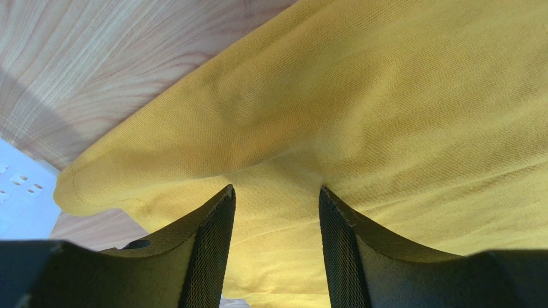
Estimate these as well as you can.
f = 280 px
Along the camera's viewing axis, pixel <420, 132> is 10.9 centimetres out.
Looking at pixel <382, 196> and pixel <528, 57>, the one further back is pixel <382, 196>.
From the viewpoint of this photo, pixel <55, 218> is 17.2 centimetres away.
The distance from pixel <55, 218> to pixel <516, 95> is 24.3 centimetres.
From where the picture was taken, pixel <458, 120> is about 10.3 centimetres away.
